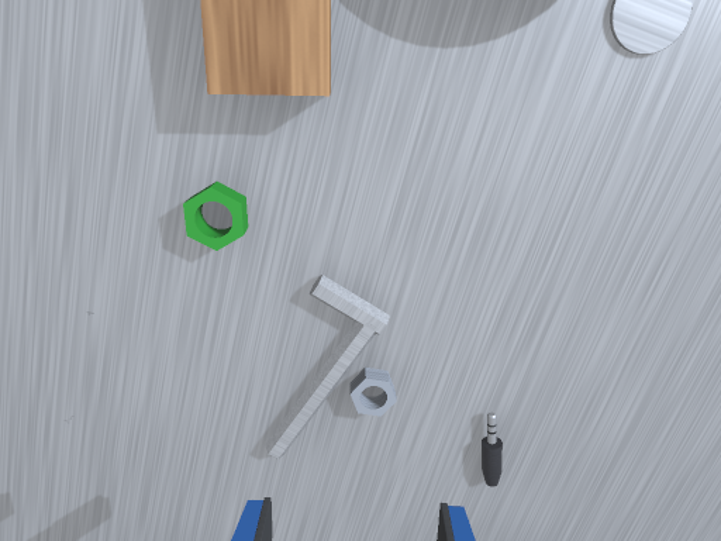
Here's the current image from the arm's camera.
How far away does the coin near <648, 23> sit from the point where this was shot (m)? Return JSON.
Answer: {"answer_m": 0.174}
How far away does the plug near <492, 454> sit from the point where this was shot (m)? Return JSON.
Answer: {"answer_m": 0.225}
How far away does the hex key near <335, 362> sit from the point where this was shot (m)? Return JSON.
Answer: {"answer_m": 0.208}
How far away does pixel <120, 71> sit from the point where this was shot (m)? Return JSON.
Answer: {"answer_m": 0.177}
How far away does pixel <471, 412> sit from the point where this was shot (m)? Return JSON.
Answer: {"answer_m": 0.227}
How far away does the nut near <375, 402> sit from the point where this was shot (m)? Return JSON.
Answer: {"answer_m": 0.219}
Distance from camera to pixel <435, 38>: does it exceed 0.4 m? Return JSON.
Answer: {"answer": false}
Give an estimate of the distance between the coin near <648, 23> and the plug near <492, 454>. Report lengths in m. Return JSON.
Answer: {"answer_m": 0.166}
